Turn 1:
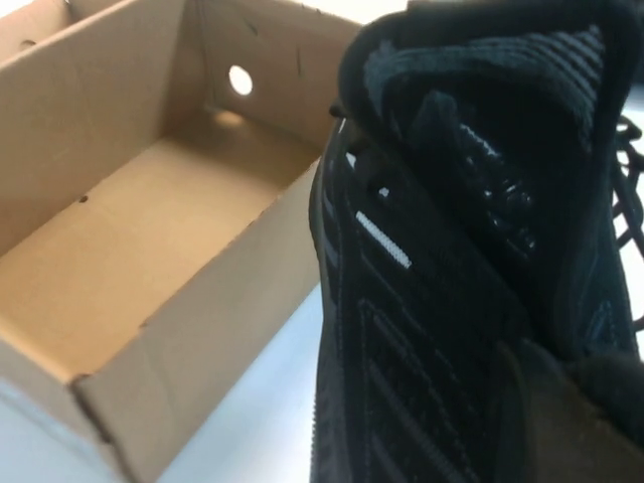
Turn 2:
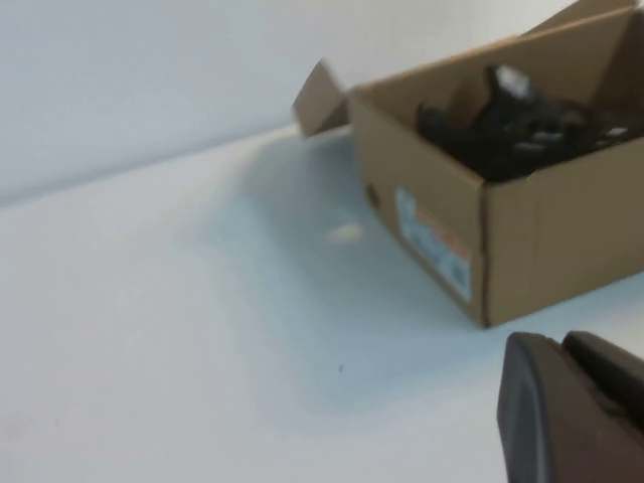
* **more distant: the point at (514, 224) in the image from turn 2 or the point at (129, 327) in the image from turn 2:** point at (129, 327) in the image from turn 2
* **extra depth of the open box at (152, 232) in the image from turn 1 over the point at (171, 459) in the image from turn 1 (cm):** 11.8
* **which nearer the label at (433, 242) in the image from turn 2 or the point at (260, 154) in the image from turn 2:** label at (433, 242) in the image from turn 2
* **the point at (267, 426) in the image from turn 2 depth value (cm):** 40.3
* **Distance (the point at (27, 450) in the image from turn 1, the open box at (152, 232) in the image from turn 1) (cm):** 17.8
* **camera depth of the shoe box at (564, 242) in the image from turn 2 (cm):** 40.6
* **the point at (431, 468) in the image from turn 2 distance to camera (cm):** 36.0
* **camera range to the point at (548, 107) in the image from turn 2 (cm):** 53.9
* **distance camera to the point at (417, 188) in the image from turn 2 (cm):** 45.1
